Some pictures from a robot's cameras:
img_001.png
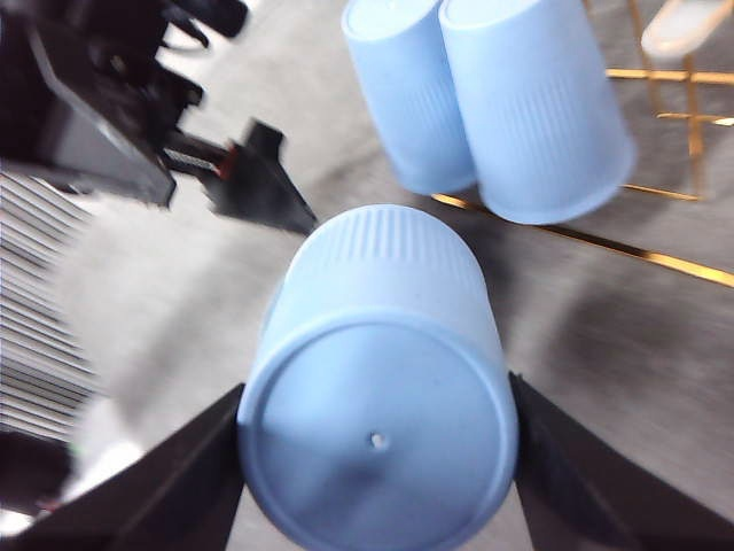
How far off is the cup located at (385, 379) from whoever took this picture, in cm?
~9.4 cm.

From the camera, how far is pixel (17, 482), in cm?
~42.3 cm.

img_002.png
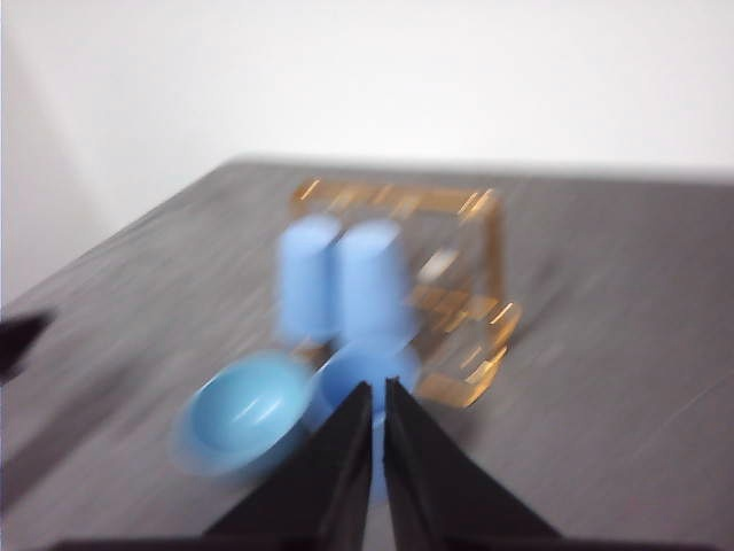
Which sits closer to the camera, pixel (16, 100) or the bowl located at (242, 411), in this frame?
The bowl located at (242, 411).

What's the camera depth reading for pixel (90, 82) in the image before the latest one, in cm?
~24.6 cm.

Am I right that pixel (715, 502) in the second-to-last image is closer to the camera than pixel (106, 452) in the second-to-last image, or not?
Yes.

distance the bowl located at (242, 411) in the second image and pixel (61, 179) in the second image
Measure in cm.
~133.2 cm.

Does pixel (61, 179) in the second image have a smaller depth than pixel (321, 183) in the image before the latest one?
No.

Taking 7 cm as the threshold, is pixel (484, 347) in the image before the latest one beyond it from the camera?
Yes.

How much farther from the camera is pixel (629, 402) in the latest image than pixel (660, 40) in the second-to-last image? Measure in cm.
30.1 cm.

